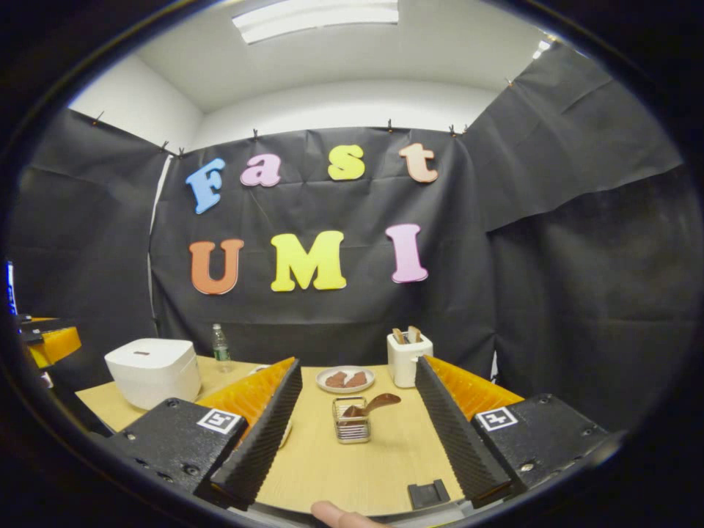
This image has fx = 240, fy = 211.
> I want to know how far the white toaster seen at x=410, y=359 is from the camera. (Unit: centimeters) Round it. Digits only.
63
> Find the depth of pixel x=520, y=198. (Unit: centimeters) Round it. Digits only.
80
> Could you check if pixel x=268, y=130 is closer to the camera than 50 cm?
No
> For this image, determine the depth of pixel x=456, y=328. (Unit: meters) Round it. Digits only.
1.01
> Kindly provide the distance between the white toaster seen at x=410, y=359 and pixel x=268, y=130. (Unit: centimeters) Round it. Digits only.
157
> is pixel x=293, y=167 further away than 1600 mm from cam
No
